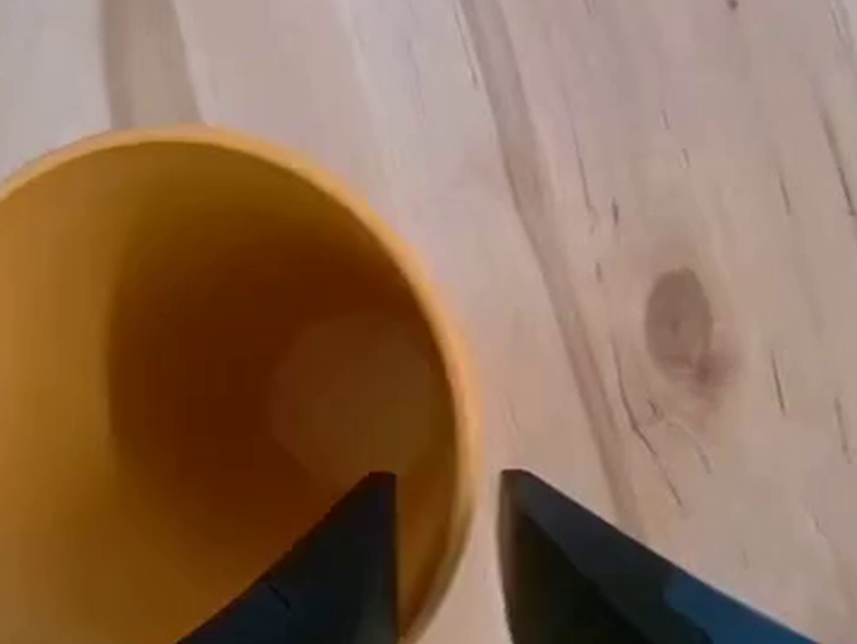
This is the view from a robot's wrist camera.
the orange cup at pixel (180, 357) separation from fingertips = 0.07 m
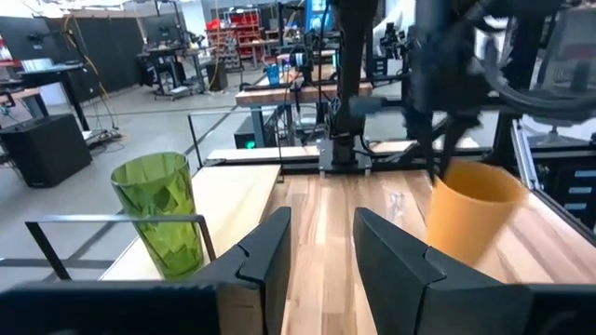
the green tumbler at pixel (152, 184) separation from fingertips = 0.28 m
